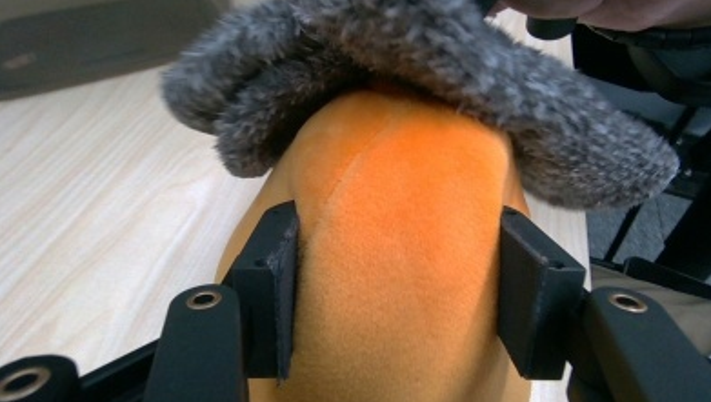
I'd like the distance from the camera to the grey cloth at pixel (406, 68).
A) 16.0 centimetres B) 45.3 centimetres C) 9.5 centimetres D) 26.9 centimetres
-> C) 9.5 centimetres
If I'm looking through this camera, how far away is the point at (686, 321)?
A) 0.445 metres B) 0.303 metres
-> B) 0.303 metres
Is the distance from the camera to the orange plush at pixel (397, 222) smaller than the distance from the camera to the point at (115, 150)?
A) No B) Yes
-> B) Yes
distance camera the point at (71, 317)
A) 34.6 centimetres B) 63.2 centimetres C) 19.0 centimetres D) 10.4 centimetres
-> C) 19.0 centimetres
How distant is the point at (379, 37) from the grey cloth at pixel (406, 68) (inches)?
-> 0.4 inches
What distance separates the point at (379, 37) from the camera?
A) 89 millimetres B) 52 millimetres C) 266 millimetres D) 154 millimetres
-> A) 89 millimetres
